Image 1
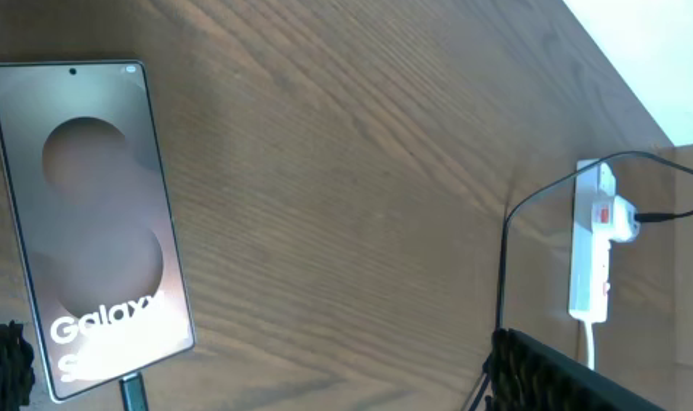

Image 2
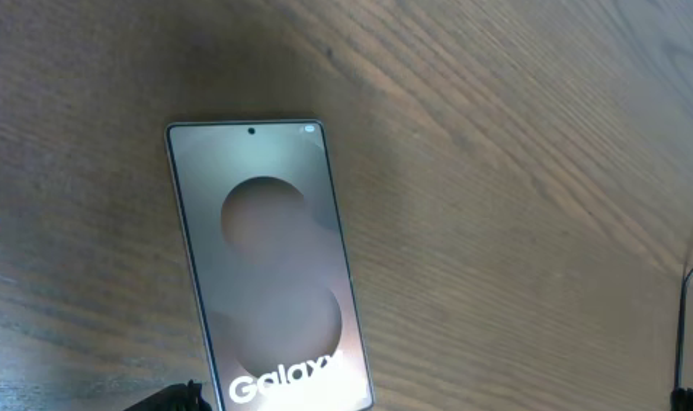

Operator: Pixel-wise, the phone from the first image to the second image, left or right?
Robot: Right.
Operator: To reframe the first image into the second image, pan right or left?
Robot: Left.
